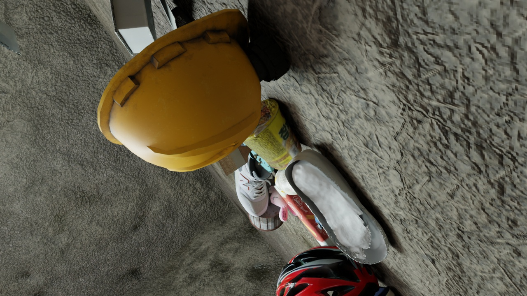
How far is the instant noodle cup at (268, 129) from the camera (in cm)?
69.1
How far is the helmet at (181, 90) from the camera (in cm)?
51.7
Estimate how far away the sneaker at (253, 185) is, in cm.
102.4
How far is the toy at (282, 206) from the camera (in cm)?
107.6
